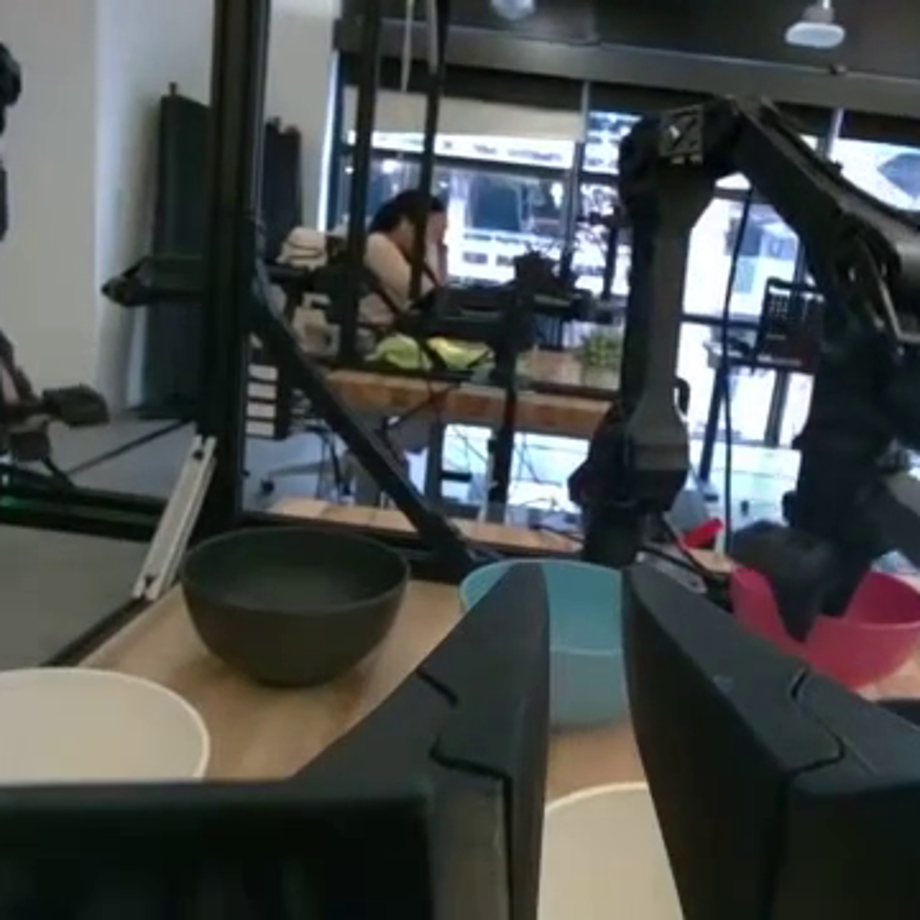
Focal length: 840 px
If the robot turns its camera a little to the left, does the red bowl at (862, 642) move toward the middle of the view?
no
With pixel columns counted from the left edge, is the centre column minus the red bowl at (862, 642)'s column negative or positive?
negative
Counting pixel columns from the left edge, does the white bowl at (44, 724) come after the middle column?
no
